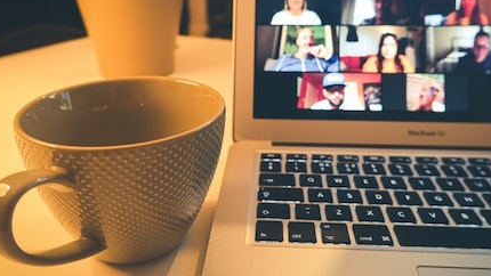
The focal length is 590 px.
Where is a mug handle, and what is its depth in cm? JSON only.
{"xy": [5, 214], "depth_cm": 26.2}
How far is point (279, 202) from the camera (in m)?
0.373
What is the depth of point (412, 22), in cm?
47.1
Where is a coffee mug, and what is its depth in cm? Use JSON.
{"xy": [112, 168], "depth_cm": 27.9}
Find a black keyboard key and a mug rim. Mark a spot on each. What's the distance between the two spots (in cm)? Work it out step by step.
Black keyboard key: pixel (479, 237), depth ≈ 34.3 cm
Mug rim: pixel (119, 146), depth ≈ 27.8 cm
Offset in the image plane ≈ 20.1 cm
Depth offset = 34.3 − 27.8 = 6.5 cm
Distance = √(offset in the image plane² + depth offset²) = √(20.1² + 6.5²) = 21.1 cm
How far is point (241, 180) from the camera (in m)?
0.401
